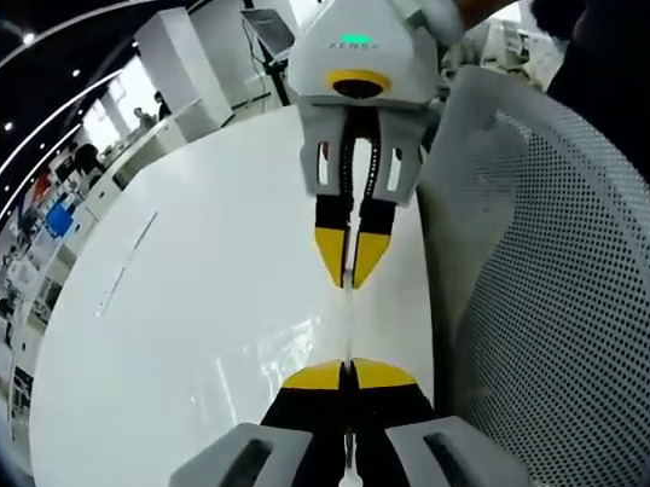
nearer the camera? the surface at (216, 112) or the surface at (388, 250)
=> the surface at (388, 250)
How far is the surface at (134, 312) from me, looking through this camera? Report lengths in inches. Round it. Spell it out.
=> thirteen inches
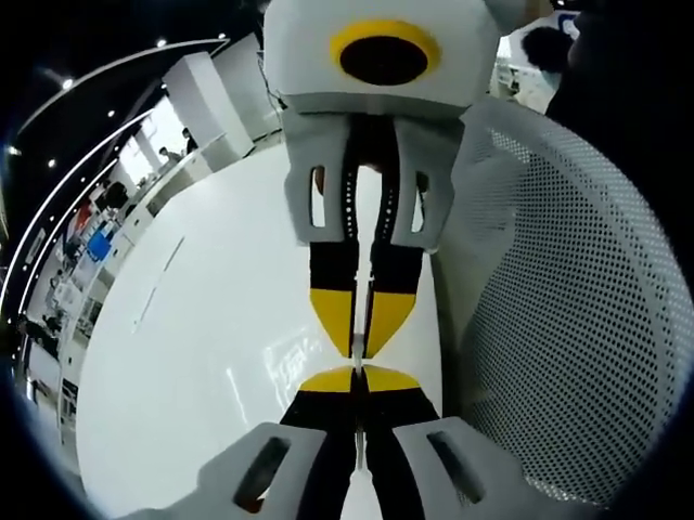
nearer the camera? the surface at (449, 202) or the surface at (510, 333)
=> the surface at (449, 202)
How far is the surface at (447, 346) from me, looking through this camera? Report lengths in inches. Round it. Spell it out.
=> seven inches
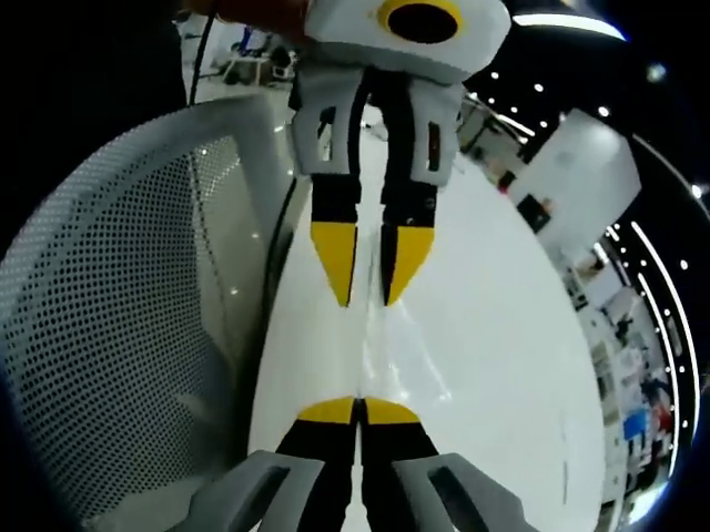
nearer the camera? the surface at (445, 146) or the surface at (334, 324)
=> the surface at (445, 146)
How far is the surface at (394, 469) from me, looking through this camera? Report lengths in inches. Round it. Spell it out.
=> two inches
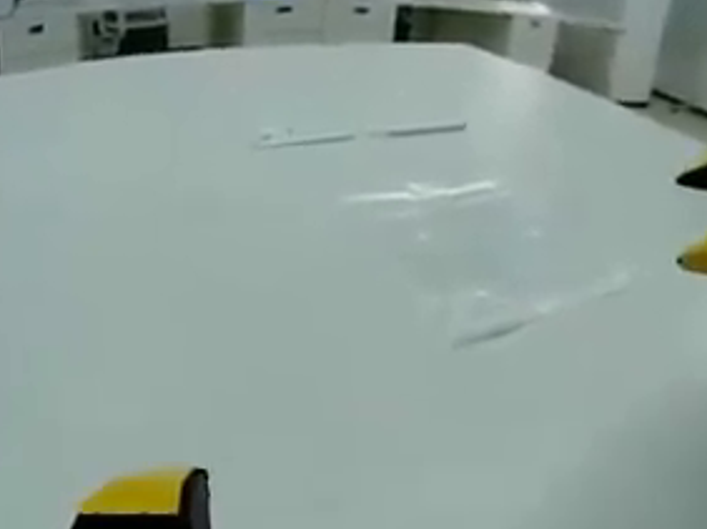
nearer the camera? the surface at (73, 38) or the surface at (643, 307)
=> the surface at (643, 307)
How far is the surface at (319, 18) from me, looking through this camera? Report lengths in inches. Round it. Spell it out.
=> ninety-six inches
